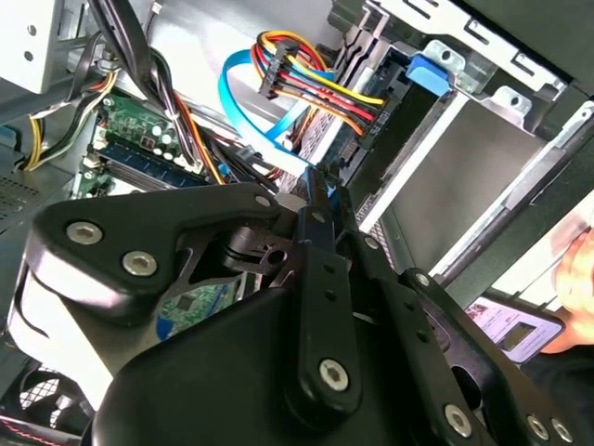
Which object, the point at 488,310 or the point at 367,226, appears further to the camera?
the point at 488,310

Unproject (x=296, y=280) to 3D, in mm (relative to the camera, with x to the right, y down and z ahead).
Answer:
(0, 15, 91)

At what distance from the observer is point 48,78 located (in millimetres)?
147

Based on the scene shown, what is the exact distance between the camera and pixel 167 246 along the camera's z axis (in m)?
0.08

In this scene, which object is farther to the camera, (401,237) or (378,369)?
(401,237)

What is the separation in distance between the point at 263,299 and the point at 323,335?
0.02m

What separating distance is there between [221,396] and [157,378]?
0.036ft

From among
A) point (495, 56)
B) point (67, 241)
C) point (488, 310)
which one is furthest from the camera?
point (488, 310)

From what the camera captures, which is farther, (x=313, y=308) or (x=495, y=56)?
(x=495, y=56)

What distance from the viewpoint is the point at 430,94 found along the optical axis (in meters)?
0.15

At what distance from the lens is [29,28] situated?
13.5 centimetres

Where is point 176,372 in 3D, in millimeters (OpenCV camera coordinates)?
(-20, 26, 61)

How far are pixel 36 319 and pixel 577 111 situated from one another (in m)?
0.18

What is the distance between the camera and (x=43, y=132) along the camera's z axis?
0.29 meters

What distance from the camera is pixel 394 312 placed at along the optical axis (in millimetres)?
91

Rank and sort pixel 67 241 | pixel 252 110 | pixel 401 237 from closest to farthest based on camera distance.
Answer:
pixel 67 241 < pixel 401 237 < pixel 252 110

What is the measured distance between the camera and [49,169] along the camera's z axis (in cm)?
32.6

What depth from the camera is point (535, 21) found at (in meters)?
0.12

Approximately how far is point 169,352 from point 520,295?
1.468ft

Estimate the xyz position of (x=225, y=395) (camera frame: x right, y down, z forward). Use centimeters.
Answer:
(-1.2, 3.0, 6.2)

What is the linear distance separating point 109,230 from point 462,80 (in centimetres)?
14.3

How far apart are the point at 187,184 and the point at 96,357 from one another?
0.25 meters

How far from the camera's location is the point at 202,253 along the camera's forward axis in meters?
0.10
